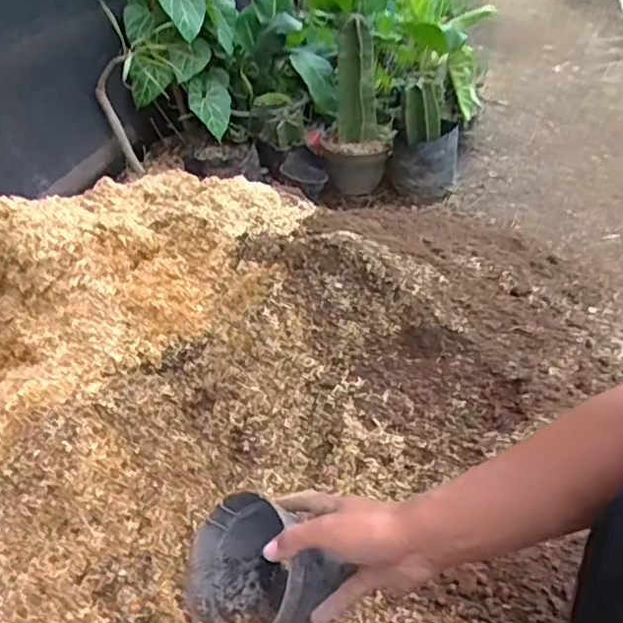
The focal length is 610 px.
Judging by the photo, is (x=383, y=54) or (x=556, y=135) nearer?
(x=383, y=54)

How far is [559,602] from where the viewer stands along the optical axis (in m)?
0.621

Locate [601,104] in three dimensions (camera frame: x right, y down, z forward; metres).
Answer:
(1.098, -0.781, 2.288)

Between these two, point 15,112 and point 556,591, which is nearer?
point 556,591

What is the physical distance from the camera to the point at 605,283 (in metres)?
1.227

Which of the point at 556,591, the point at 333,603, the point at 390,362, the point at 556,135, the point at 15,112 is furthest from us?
the point at 556,135

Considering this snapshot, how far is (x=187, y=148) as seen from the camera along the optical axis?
5.386ft

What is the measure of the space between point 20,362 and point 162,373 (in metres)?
0.175

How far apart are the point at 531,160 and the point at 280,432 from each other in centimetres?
134.9

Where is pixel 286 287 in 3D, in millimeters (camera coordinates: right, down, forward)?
(-33, -32, 825)

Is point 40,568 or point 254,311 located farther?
point 254,311

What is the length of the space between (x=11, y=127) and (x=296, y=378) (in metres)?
0.836

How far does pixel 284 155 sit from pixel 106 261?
35.03 inches

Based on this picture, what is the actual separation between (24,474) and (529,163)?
5.095ft

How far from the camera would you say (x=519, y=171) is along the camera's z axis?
1694 millimetres

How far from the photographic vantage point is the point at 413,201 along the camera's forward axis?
156.0 cm

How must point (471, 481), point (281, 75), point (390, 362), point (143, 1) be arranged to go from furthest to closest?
1. point (281, 75)
2. point (143, 1)
3. point (390, 362)
4. point (471, 481)

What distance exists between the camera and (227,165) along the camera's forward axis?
1.491 metres

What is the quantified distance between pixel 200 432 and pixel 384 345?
0.264m

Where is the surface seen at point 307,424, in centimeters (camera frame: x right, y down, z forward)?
(-0.5, 14.5, 78.0)

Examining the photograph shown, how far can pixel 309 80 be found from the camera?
1619 millimetres

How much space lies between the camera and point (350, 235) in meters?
0.857

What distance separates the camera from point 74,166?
1.349m
